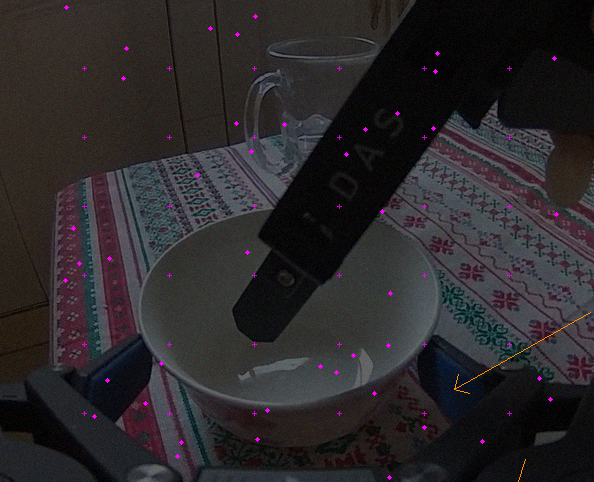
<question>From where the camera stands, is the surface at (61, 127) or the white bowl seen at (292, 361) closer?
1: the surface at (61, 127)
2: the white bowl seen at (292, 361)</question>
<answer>2</answer>
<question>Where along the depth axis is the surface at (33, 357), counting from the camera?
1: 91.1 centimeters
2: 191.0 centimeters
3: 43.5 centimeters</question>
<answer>1</answer>
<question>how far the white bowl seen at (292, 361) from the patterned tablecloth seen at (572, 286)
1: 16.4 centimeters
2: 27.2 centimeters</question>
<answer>1</answer>
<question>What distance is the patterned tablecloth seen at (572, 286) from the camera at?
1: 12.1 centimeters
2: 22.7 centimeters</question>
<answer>2</answer>
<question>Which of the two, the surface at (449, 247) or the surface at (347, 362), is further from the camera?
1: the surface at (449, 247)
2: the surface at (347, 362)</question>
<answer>1</answer>
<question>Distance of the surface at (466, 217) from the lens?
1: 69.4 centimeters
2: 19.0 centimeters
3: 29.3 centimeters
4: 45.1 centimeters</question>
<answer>3</answer>
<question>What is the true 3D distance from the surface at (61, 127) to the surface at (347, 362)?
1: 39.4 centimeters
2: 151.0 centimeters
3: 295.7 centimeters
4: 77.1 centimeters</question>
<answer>4</answer>
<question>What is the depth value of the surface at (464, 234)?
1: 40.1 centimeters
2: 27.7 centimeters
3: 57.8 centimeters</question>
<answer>2</answer>
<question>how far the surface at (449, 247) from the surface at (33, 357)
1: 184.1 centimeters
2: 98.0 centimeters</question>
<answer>2</answer>
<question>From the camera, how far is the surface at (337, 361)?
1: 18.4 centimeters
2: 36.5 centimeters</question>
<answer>1</answer>
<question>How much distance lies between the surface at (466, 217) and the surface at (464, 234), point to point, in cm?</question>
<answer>2.1 centimeters</answer>
